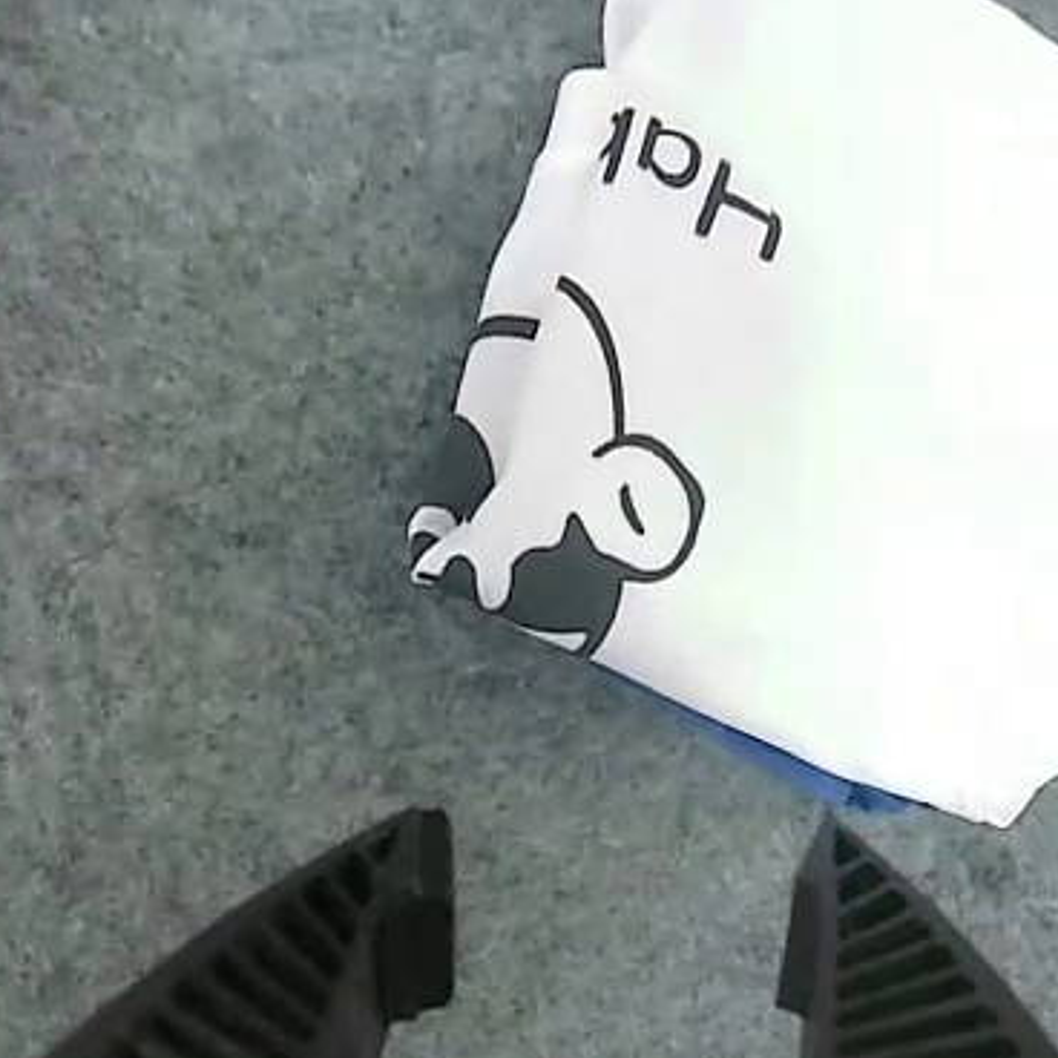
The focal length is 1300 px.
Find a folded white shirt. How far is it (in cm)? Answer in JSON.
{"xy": [889, 386], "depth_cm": 25.4}
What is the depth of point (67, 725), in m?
0.266
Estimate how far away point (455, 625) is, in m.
0.284
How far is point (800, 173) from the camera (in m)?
0.256
